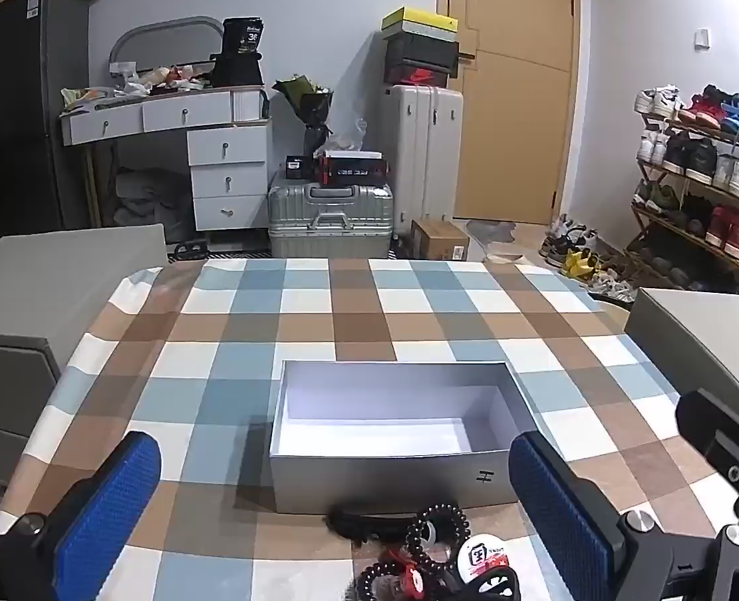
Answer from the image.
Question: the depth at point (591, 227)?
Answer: 7.0 ft

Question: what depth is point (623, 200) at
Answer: 6.1 ft

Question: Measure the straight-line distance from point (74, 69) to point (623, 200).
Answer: 9.6 ft

